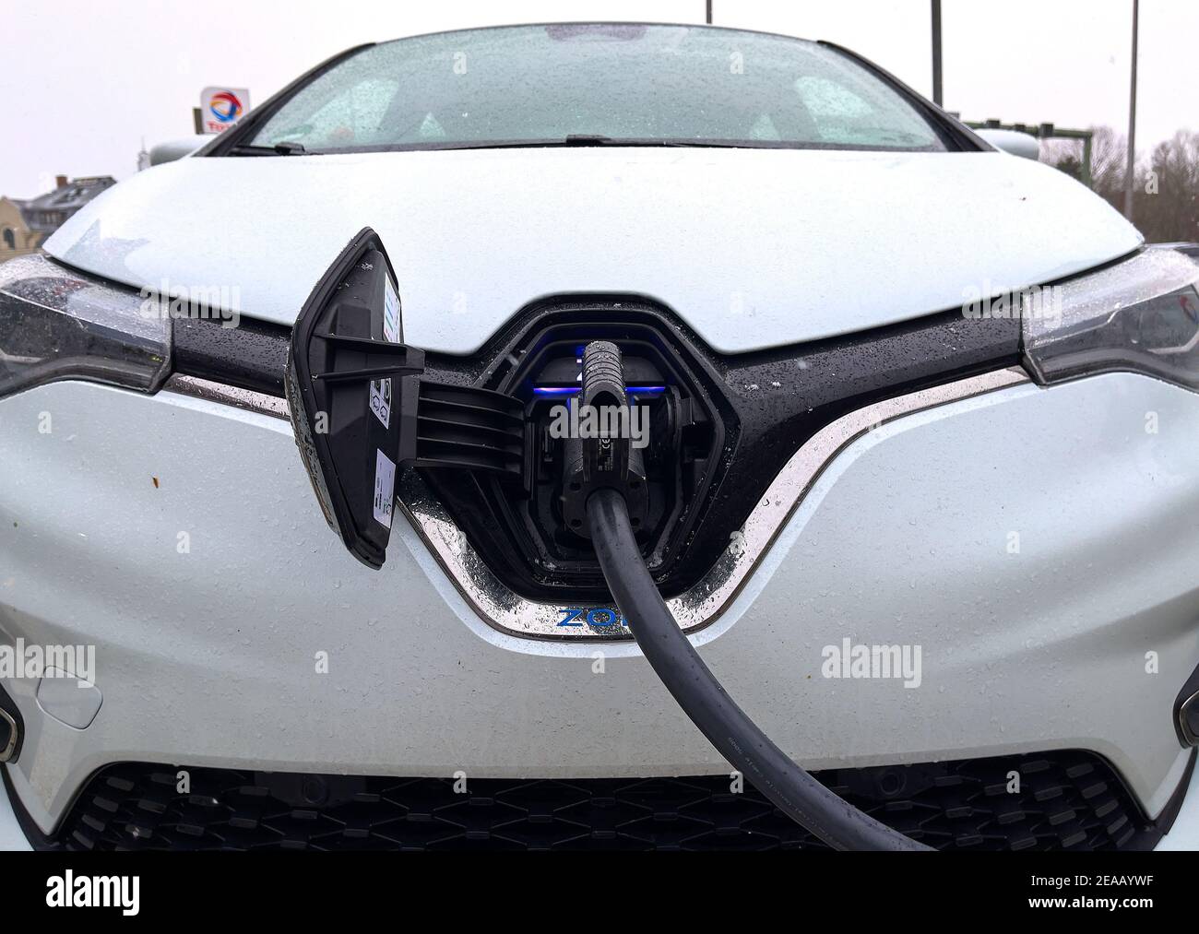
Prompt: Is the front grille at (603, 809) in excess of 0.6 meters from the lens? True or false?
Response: true

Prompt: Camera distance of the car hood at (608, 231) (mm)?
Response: About 1570 millimeters.

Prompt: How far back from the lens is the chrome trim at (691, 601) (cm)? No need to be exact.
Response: 142 centimeters from the camera.

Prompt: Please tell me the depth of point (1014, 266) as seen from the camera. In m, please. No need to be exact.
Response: That's 1.60 meters.

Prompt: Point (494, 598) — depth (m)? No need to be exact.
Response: Maybe 1.42 meters.

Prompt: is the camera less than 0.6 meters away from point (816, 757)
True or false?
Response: false

